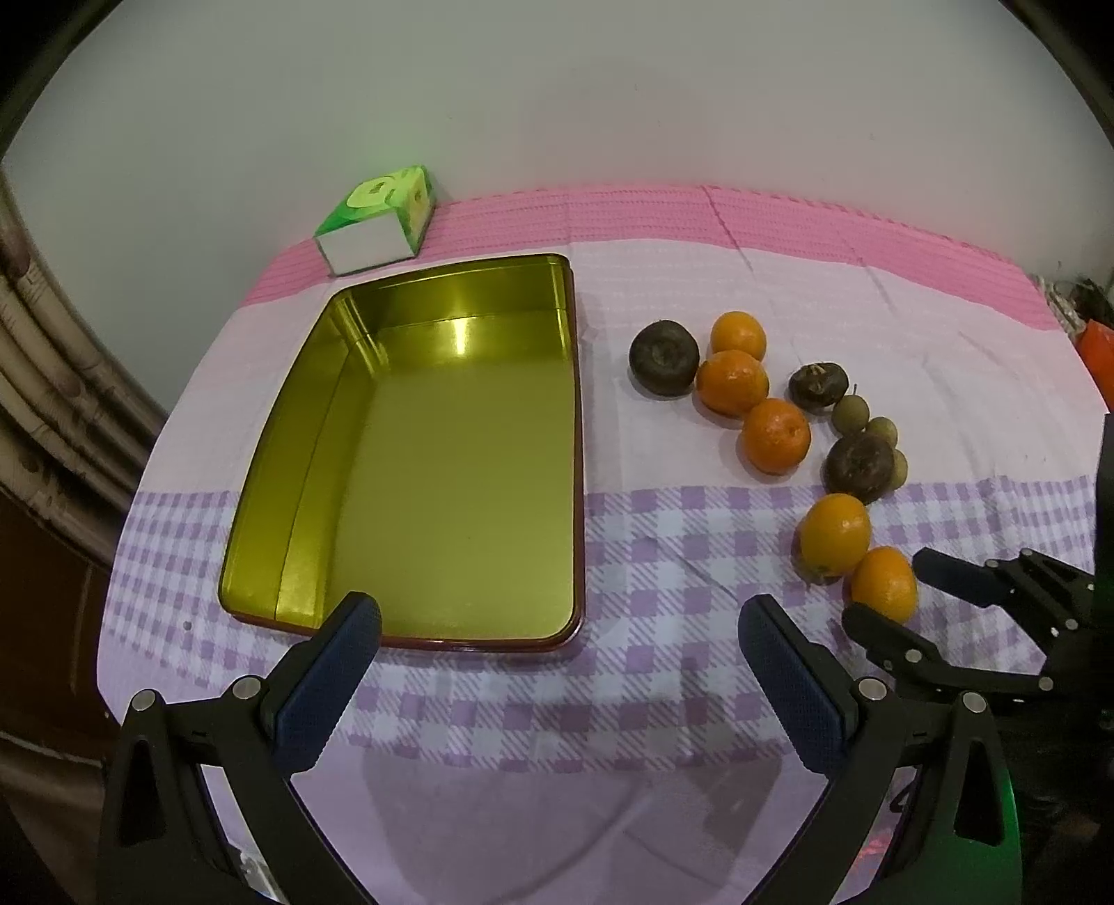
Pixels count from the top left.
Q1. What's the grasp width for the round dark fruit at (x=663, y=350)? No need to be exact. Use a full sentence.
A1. Side to side, the width of the round dark fruit at (x=663, y=350) is about 41 millimeters.

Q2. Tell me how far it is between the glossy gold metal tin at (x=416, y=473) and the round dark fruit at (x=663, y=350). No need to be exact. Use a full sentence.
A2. The distance of the glossy gold metal tin at (x=416, y=473) from the round dark fruit at (x=663, y=350) is about 156 millimeters.

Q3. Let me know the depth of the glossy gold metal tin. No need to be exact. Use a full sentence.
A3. The z-distance from the camera to the glossy gold metal tin is 232 millimeters.

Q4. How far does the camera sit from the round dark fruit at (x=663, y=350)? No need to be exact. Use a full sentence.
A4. The range from the camera to the round dark fruit at (x=663, y=350) is 231 millimeters.

